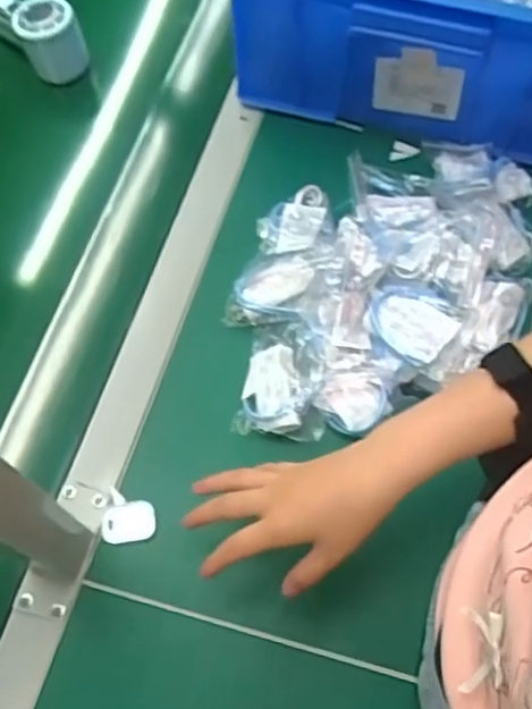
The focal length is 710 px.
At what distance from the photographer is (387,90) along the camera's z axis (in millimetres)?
671

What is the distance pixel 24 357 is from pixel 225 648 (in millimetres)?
634

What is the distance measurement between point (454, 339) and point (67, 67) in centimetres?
47.7

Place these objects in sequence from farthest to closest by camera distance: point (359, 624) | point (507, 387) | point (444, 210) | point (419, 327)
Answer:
1. point (444, 210)
2. point (419, 327)
3. point (359, 624)
4. point (507, 387)

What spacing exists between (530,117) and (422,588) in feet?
1.425

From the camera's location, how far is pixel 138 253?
0.708m

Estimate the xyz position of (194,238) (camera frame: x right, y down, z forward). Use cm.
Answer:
(-7.7, -12.5, 79.2)

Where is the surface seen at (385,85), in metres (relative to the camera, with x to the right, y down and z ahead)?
(0.111, -0.247, 0.666)

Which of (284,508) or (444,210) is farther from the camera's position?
(444,210)

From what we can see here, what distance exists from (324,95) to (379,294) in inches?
8.74

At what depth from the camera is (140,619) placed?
0.516 metres

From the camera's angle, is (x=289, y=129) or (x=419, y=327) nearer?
(x=419, y=327)

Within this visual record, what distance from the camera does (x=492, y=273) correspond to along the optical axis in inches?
24.82

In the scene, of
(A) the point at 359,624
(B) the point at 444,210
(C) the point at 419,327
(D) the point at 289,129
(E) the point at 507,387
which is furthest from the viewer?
(D) the point at 289,129

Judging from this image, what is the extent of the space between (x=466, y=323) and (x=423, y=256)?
0.069m

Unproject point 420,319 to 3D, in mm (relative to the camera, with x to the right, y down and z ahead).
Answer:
(126, -28, 575)

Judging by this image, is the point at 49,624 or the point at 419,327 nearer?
the point at 49,624

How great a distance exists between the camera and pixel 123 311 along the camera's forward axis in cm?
69.5

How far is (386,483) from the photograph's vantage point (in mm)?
424

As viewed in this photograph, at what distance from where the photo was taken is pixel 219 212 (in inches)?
30.77

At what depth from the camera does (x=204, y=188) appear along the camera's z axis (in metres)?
0.767

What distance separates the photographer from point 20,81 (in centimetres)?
87.2

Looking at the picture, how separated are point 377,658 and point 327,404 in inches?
7.77
